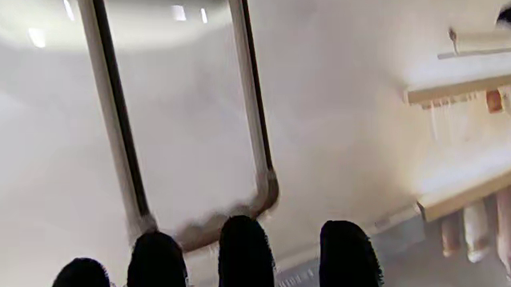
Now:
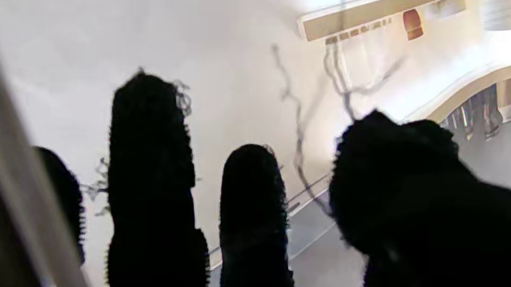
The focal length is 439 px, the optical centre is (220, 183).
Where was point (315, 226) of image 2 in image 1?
[401, 239]
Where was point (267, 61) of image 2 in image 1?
[378, 115]
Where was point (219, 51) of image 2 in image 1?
[348, 104]
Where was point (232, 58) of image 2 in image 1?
[355, 110]
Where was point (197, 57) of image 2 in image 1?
[333, 106]
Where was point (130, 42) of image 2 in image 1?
[295, 92]
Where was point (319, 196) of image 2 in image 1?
[404, 217]
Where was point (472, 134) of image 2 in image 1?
out of view
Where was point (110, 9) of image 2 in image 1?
[287, 71]
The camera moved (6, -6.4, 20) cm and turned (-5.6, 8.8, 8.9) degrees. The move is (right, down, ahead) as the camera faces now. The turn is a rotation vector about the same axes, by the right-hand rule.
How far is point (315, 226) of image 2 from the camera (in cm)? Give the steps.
Same point in image 1: (401, 239)
Lens distortion: small
With the camera's turn undone = (401, 239) rotated by (5.6, -8.8, -8.9) degrees = (329, 172)
Parallax in y = 172 - 226 = -54 px
Pixels from centre = 172 - 183 = -11 px
Depth = (focal length * move down - pixels from centre * move ahead) / parallax = (439 * (-6.4) - (-11) * 20) / (-54) = (-2809.6 - (-220)) / (-54) = -2589.6 / (-54) = 48.0 cm
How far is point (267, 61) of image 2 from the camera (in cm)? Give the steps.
Same point in image 1: (378, 115)
Lens distortion: small
With the camera's turn undone = (378, 115) rotated by (5.6, -8.8, -8.9) degrees = (293, 56)
Parallax in x = 293 - 267 = 26 px
Pixels from centre = 293 - 220 = 73 px
Depth = (focal length * move right - pixels from centre * move ahead) / parallax = (439 * 6 - 73 * 20) / 26 = (2634 - 1460) / 26 = 1174 / 26 = 45.2 cm
